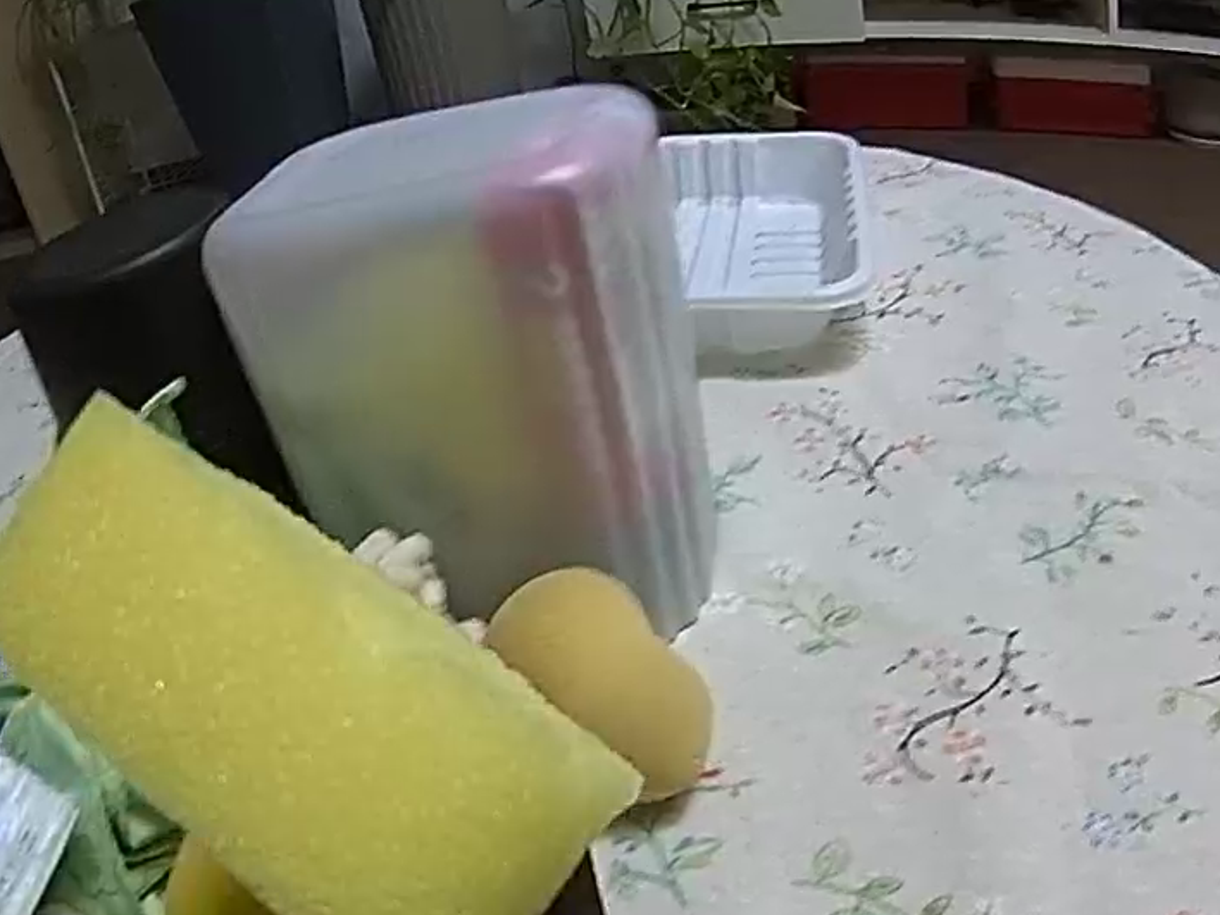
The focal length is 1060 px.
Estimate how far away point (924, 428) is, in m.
0.315
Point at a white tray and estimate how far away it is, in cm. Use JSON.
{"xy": [774, 231], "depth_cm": 44.6}
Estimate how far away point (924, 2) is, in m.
1.682
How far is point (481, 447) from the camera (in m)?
0.236
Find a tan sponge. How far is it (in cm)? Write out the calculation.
Pixel: (362, 760)
Endpoints: (185, 826), (380, 578)
Size in pixels = sqrt((380 - 185)^2 + (826 - 578)^2) = 315 px
True size: about 2.6 cm
Distance from the camera = focal length * true size / size in pixels = 1060 * 2.6 / 315 = 8.7 cm
